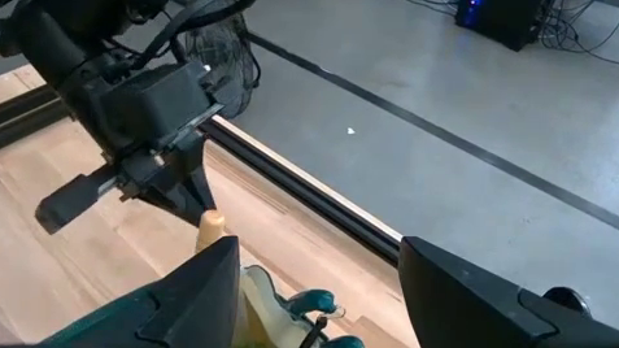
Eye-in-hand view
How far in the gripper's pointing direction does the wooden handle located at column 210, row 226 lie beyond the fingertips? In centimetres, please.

20.1 centimetres.

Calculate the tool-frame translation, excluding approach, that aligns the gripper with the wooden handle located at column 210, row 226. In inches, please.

2.8 inches to the left; 3.7 inches down.

